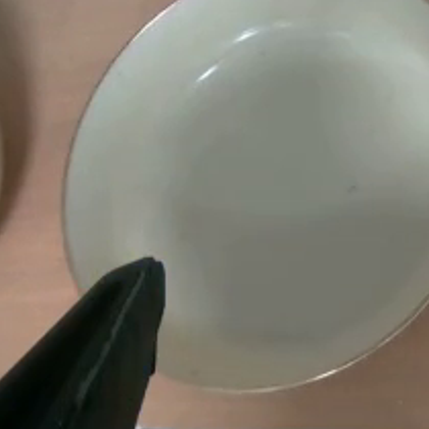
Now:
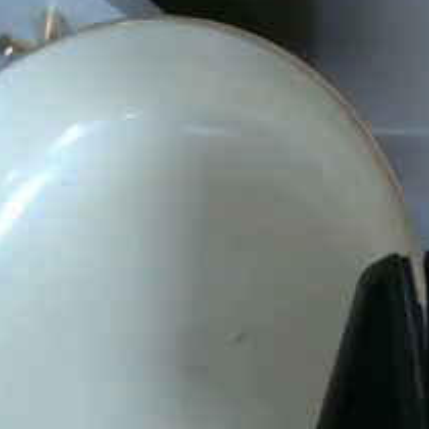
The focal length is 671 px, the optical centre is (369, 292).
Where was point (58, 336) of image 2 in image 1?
out of view
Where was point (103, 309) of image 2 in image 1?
out of view
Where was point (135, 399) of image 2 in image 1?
out of view
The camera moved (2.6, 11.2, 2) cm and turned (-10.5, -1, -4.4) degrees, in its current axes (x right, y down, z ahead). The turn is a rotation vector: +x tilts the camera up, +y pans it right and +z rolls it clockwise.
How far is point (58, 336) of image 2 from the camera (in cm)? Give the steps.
In image 1: out of view, so can't triangulate
Estimated depth ~ 19.2 cm
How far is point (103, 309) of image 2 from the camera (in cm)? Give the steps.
In image 1: out of view, so can't triangulate
Estimated depth ~ 19.2 cm
